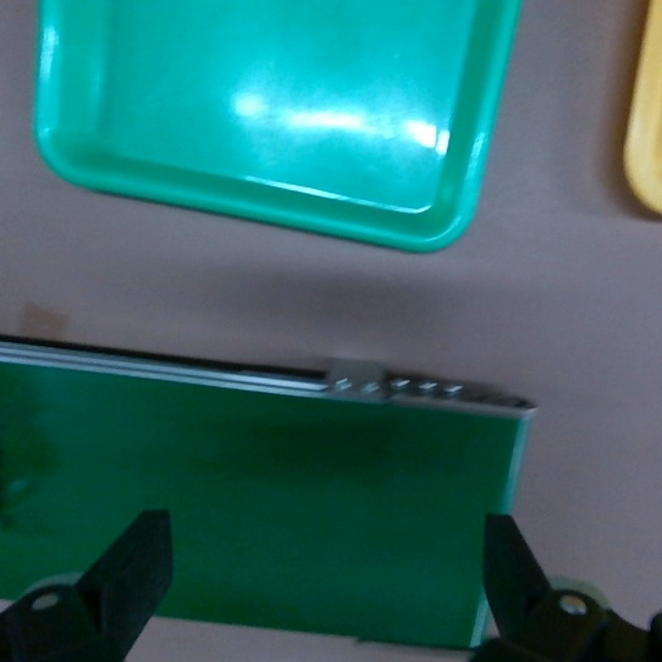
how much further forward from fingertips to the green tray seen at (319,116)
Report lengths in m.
The green tray seen at (319,116) is 0.172 m ahead.
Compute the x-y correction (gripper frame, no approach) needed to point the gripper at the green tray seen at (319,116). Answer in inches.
In the tool frame, pointing the fingers straight at the green tray seen at (319,116) calls for a shift of 0.6 in to the left and 6.7 in up.
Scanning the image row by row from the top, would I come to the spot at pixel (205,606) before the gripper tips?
No.
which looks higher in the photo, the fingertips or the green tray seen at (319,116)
In the photo, the green tray seen at (319,116) appears higher than the fingertips.
